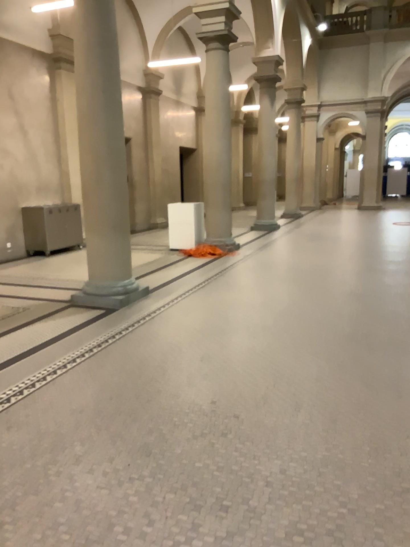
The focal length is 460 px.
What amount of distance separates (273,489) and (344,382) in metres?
1.35

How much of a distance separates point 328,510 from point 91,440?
1.37 meters

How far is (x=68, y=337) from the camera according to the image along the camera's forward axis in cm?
447

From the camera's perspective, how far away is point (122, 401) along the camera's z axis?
317cm

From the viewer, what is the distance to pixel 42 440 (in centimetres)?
271

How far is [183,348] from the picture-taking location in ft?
13.7

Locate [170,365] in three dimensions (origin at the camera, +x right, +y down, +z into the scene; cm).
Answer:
(-28, 81, 380)

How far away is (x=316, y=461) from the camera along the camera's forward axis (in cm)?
245

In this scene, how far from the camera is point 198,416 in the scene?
9.67ft

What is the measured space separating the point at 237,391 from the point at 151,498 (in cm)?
122

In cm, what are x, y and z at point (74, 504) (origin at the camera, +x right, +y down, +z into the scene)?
(-61, 112, 216)

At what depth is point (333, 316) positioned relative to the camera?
492cm

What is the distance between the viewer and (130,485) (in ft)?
7.52

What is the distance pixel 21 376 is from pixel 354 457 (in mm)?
2519

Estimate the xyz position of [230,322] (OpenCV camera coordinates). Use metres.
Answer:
(0.28, 0.58, 4.86)

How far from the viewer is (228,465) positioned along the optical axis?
7.98 feet

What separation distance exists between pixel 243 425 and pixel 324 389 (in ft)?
2.55
